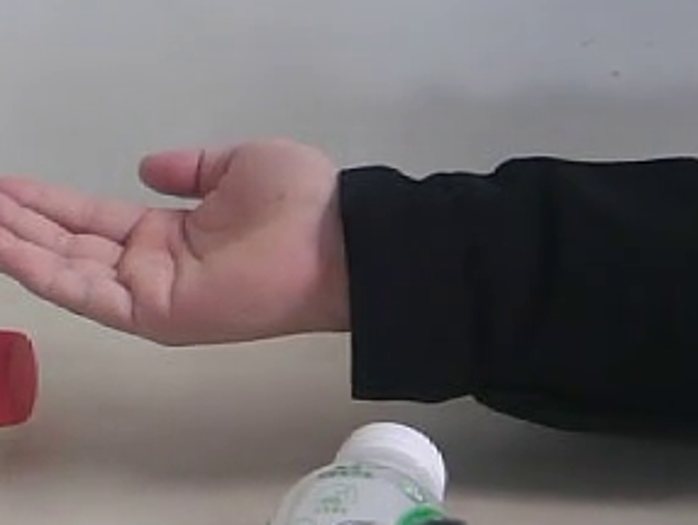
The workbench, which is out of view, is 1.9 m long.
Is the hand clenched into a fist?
No, it's open.
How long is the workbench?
The workbench is 1.9 m long.
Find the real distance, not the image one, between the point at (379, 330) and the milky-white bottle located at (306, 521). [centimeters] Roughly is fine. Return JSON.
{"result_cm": 8}
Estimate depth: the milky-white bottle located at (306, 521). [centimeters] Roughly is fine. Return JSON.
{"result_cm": 36}
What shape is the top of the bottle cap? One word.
Round
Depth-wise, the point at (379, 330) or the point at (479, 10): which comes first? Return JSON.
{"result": "point at (379, 330)"}
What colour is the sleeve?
Black
